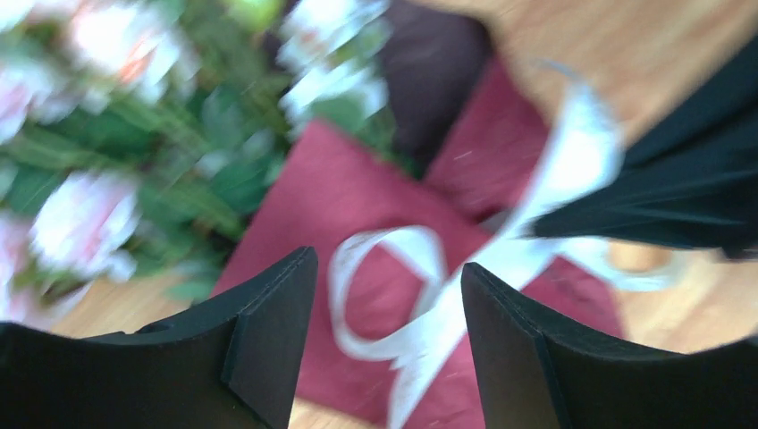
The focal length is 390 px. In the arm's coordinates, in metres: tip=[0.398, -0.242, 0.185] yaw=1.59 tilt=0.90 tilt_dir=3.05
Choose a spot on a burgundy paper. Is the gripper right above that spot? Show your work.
Burgundy paper: at (341, 194)
Spot straight below the gripper: (364, 249)
Error right in the picture ≈ -0.015 m
Error up in the picture ≈ 0.036 m
Picture right, in the arm's axes = (cos(yaw), sin(yaw)) = (cos(1.59), sin(1.59)) = (-0.019, 1.000)
Picture up, in the arm's axes = (-sin(yaw), cos(yaw)) = (-1.000, -0.019)
Move = error right · picture right + error up · picture up = -0.015 · (-0.019, 1.000) + 0.036 · (-1.000, -0.019) = (-0.036, -0.016) m
Goal = tip + move = (0.398, -0.242) + (-0.036, -0.016) = (0.362, -0.258) m
Distance to move = √((-0.036)² + (-0.016)²) = 0.039 m
Lined up (within 0.02 m)? 0.039 ≥ 0.02, so no
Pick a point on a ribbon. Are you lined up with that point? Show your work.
Ribbon: at (580, 161)
Spot straight below the gripper: (364, 249)
Error right in the picture ≈ 0.082 m
Error up in the picture ≈ 0.043 m
Picture right, in the arm's axes = (cos(yaw), sin(yaw)) = (cos(1.59), sin(1.59)) = (-0.019, 1.000)
Picture up, in the arm's axes = (-sin(yaw), cos(yaw)) = (-1.000, -0.019)
Move = error right · picture right + error up · picture up = 0.082 · (-0.019, 1.000) + 0.043 · (-1.000, -0.019) = (-0.045, 0.081) m
Goal = tip + move = (0.398, -0.242) + (-0.045, 0.081) = (0.353, -0.161) m
Distance to move = √((-0.045)² + 0.081²) = 0.093 m
Lined up (within 0.02 m)? 0.093 ≥ 0.02, so no
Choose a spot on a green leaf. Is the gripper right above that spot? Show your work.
Green leaf: at (35, 182)
Spot straight below the gripper: (364, 249)
Error right in the picture ≈ -0.210 m
Error up in the picture ≈ 0.040 m
Picture right, in the arm's axes = (cos(yaw), sin(yaw)) = (cos(1.59), sin(1.59)) = (-0.019, 1.000)
Picture up, in the arm's axes = (-sin(yaw), cos(yaw)) = (-1.000, -0.019)
Move = error right · picture right + error up · picture up = -0.210 · (-0.019, 1.000) + 0.040 · (-1.000, -0.019) = (-0.036, -0.211) m
Goal = tip + move = (0.398, -0.242) + (-0.036, -0.211) = (0.362, -0.453) m
Distance to move = √((-0.036)² + (-0.211)²) = 0.214 m
Lined up (within 0.02 m)? 0.214 ≥ 0.02, so no
